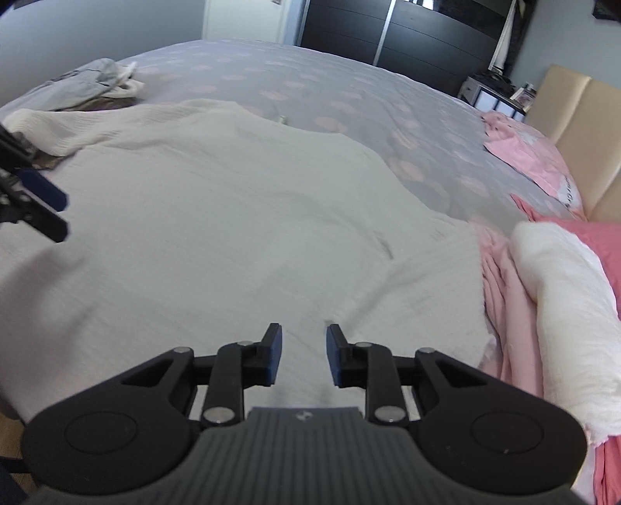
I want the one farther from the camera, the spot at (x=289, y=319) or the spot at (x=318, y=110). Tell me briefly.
The spot at (x=318, y=110), I'd say.
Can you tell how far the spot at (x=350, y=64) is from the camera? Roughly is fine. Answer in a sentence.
I'd say 46 inches.
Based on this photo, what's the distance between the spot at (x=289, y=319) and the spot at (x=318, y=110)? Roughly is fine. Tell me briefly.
Around 21 inches, point to point.
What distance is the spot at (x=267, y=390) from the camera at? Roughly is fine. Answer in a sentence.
I'd estimate 8 inches.
